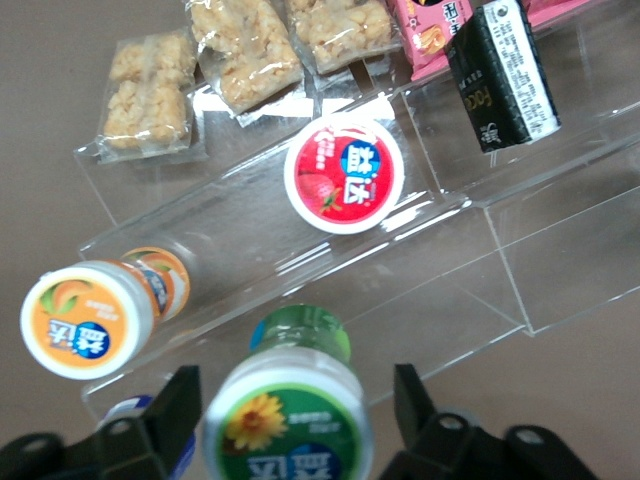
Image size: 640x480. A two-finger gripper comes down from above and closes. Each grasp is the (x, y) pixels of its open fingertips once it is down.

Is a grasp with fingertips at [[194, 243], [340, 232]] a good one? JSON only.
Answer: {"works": false, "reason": "finger_hits_object"}

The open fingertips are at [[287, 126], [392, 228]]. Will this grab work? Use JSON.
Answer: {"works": true}

